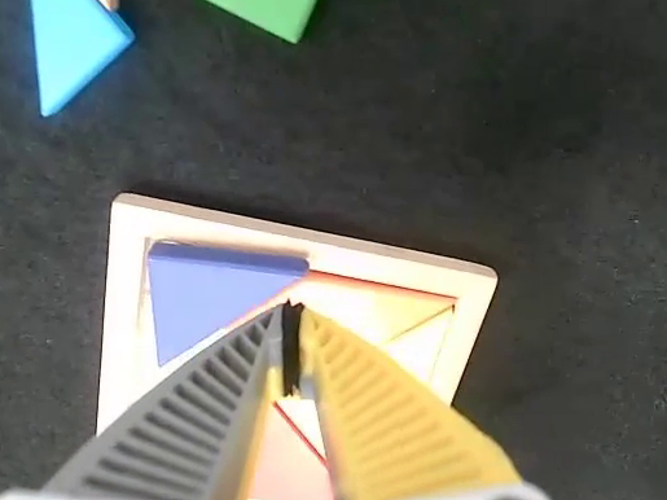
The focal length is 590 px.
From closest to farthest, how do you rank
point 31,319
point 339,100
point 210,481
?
point 210,481 < point 339,100 < point 31,319

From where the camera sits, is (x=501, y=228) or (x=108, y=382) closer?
(x=501, y=228)

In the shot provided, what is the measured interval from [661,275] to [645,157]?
4.0cm

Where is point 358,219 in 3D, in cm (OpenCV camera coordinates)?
(0.7, -0.9, 17.8)

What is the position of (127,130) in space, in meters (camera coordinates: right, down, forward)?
(-0.058, -0.034, 0.165)

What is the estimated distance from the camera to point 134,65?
0.157 m

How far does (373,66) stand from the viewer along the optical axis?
15.7 cm

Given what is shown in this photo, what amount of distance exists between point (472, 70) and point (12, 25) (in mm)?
122

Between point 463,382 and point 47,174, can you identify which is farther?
point 463,382

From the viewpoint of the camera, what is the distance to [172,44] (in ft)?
0.507

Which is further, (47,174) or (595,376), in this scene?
(595,376)

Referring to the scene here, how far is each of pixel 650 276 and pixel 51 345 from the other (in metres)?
0.196

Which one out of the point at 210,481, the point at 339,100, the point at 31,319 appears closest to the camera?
the point at 210,481

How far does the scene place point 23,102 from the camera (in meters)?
0.162

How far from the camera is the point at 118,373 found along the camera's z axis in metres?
0.202

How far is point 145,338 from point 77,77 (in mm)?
87

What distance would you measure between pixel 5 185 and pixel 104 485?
12.6cm

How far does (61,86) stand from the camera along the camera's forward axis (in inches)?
6.05

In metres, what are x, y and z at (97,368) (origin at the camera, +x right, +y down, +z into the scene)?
(-0.082, 0.041, 0.205)

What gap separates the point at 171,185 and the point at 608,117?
12.5cm

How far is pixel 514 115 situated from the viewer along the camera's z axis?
0.162 m

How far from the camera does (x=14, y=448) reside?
223 mm

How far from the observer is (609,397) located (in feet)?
0.676
